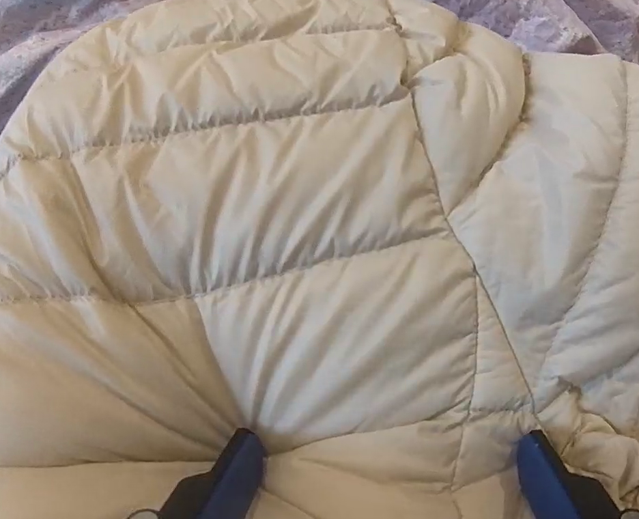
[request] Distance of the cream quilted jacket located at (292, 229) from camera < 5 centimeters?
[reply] no
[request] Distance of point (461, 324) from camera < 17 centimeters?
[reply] yes
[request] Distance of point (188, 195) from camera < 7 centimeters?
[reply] no
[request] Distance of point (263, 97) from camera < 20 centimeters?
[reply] yes
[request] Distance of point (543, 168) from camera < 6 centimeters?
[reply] no
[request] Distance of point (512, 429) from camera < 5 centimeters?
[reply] no
